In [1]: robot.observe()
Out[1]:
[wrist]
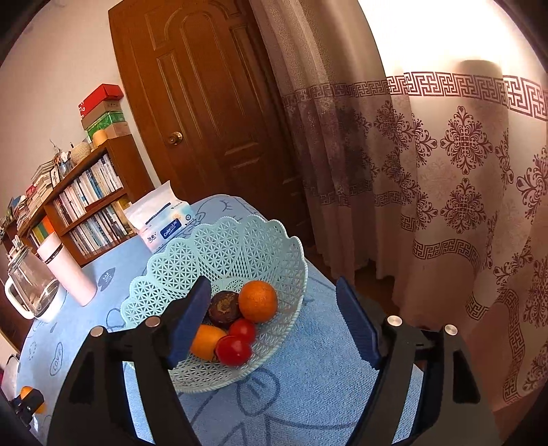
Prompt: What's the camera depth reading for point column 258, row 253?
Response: 25 centimetres

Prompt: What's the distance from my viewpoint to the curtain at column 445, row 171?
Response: 32 centimetres

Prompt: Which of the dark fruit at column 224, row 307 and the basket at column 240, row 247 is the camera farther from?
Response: the basket

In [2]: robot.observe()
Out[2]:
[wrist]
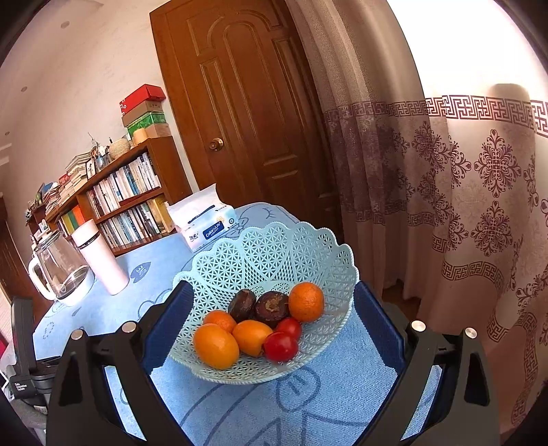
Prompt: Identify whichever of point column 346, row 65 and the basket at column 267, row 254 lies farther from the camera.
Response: point column 346, row 65

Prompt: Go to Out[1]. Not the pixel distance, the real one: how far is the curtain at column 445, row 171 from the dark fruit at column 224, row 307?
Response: 47 centimetres

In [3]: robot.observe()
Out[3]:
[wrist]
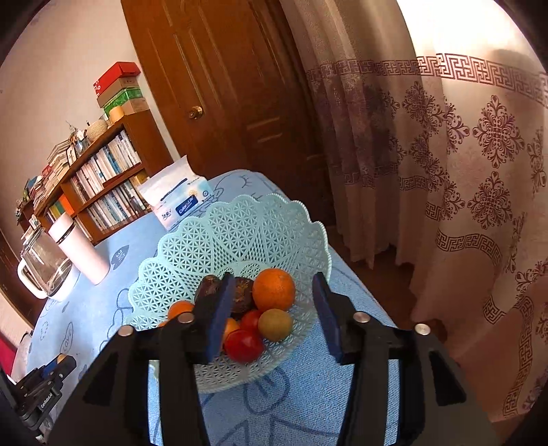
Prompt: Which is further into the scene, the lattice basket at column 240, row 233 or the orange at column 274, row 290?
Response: the lattice basket

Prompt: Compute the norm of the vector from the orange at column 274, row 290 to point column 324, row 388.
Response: 9 centimetres

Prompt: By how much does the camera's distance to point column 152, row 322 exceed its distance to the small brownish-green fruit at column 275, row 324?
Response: 4 centimetres

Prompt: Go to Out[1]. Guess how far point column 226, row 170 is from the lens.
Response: 111 centimetres

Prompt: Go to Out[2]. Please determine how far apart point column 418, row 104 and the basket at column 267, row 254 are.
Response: 66 centimetres

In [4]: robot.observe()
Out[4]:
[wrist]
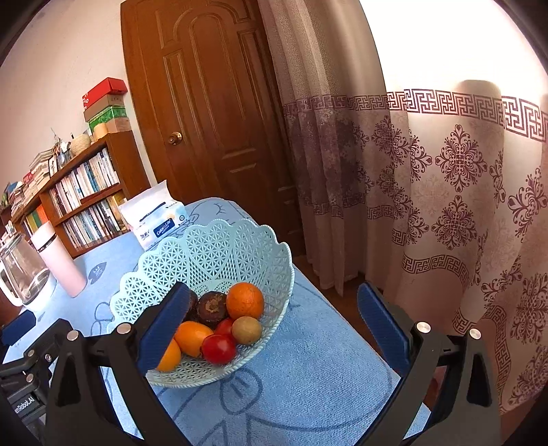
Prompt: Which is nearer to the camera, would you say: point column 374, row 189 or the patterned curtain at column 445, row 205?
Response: the patterned curtain at column 445, row 205

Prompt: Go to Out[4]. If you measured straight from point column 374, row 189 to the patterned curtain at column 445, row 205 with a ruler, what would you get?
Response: 34 centimetres

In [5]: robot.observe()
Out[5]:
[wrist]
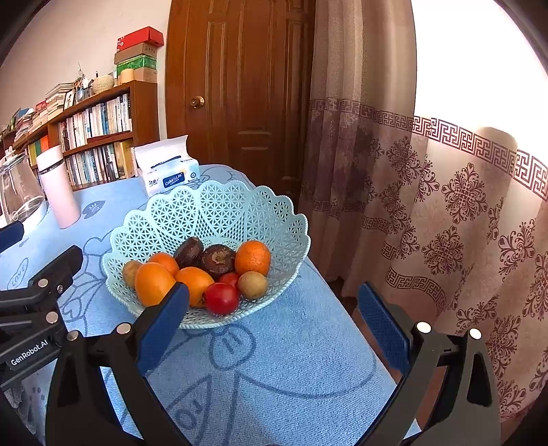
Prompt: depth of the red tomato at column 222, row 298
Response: 15 centimetres

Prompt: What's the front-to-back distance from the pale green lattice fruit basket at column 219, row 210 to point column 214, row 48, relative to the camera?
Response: 50 centimetres

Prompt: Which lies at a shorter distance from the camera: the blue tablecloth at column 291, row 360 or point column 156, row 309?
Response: point column 156, row 309

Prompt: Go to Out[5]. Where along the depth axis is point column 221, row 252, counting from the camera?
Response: 21 centimetres

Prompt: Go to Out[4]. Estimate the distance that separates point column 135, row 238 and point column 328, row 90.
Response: 71 centimetres

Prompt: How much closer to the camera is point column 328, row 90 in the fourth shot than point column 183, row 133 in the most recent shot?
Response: 46 centimetres

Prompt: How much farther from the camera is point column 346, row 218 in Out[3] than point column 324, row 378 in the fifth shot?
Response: 81 centimetres

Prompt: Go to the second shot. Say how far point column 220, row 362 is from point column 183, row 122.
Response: 122 centimetres

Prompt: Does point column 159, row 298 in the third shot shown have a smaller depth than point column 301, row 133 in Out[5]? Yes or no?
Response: yes

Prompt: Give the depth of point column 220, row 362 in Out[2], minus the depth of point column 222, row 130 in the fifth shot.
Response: -90 centimetres

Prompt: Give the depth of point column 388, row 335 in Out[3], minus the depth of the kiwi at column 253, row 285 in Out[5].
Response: -10 centimetres

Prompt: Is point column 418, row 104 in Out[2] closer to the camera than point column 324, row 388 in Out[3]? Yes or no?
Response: no

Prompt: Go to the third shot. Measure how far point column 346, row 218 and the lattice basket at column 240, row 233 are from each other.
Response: 78 centimetres

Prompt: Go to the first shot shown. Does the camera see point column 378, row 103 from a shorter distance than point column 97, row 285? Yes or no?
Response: no

